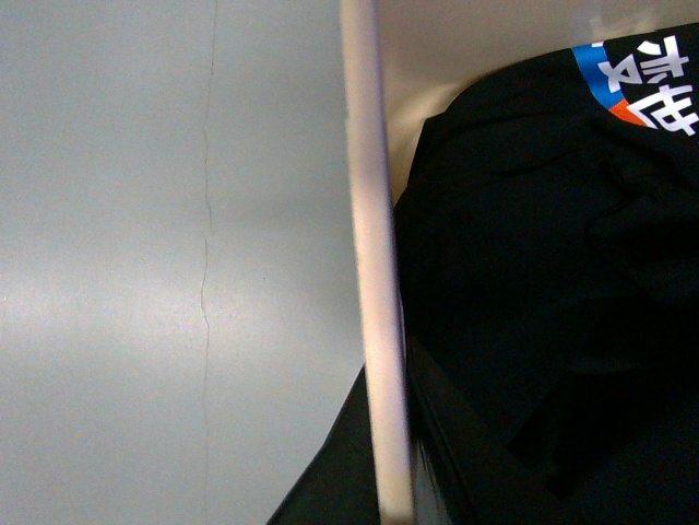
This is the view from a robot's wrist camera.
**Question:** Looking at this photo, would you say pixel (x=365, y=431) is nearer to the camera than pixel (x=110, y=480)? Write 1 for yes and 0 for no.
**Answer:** 1

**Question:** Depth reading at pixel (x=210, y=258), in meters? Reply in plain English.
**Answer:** It's about 0.334 metres away.

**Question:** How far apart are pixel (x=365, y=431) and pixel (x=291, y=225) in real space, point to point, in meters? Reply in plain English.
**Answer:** Just about 0.272 metres.

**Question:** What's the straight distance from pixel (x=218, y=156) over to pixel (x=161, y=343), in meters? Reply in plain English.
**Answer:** Somewhere around 0.152 metres.

